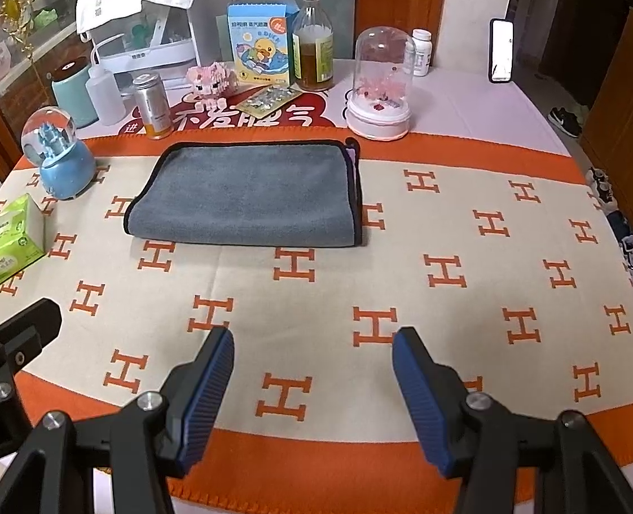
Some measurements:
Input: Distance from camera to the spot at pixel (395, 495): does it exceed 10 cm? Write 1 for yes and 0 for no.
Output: 1
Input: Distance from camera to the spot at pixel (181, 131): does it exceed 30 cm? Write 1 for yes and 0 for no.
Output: 1
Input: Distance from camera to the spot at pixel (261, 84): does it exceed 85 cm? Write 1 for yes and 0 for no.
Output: 0
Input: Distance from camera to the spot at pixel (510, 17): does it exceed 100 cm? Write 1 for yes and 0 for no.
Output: 0
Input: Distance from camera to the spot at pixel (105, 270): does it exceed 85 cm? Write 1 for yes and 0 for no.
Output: 0
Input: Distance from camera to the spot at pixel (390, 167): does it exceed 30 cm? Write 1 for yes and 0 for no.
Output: 1
